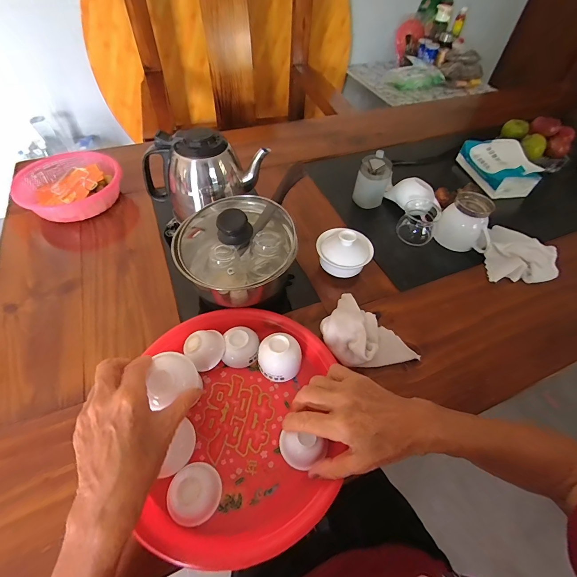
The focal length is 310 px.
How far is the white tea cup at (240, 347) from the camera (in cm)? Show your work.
Opposite edges: (240, 326), (240, 368)
Real size ~ 5.4 cm
Apparent size = 368 - 326 = 42 px
Depth = focal length * real size / apparent size = 310 * 5.4 / 42 = 39.9 cm
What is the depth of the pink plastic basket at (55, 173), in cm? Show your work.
Opposite edges: (10, 187), (120, 187)
Real size ~ 20.4 cm
Apparent size = 120 - 10 = 110 px
Depth = focal length * real size / apparent size = 310 * 20.4 / 110 = 57.5 cm
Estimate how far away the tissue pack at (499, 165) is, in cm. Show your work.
Opposite edges: (462, 169), (543, 169)
Real size ~ 17.9 cm
Apparent size = 543 - 462 = 81 px
Depth = focal length * real size / apparent size = 310 * 17.9 / 81 = 68.5 cm
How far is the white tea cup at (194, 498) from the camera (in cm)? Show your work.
Opposite edges: (194, 462), (194, 527)
Real size ~ 6.3 cm
Apparent size = 527 - 462 = 65 px
Depth = focal length * real size / apparent size = 310 * 6.3 / 65 = 30.0 cm
